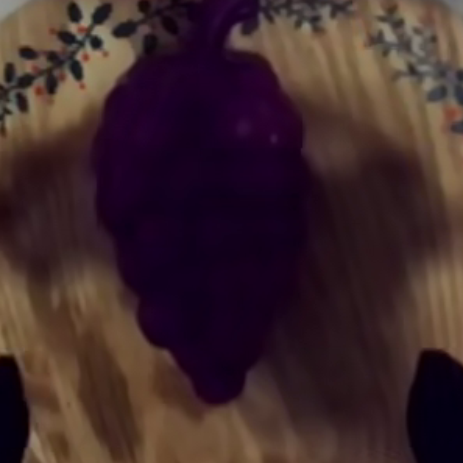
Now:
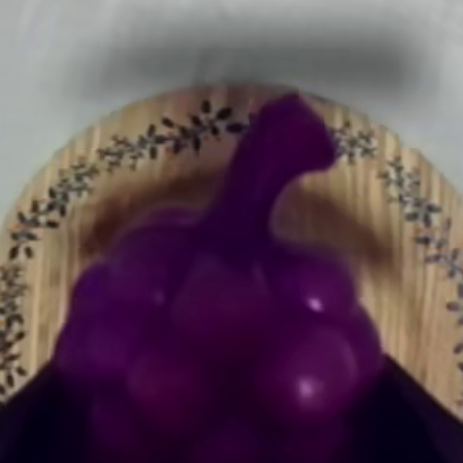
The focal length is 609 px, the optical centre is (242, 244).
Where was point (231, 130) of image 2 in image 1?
[120, 34]
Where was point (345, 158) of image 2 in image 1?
[306, 27]
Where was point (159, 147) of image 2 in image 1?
[28, 91]
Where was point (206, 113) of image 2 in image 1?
[77, 21]
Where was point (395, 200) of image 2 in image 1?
[403, 74]
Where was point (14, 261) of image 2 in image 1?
out of view
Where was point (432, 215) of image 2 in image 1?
out of view
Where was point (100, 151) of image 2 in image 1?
out of view
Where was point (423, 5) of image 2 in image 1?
out of view
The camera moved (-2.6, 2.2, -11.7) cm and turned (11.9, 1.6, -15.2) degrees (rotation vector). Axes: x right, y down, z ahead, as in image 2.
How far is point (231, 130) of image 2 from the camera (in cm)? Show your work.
Match in image 1: (120, 34)
Lens distortion: too large to triangulate
Depth ≈ 31.7 cm
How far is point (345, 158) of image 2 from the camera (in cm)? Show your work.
Match in image 1: (306, 27)
Lens distortion: too large to triangulate
Depth ≈ 30.8 cm
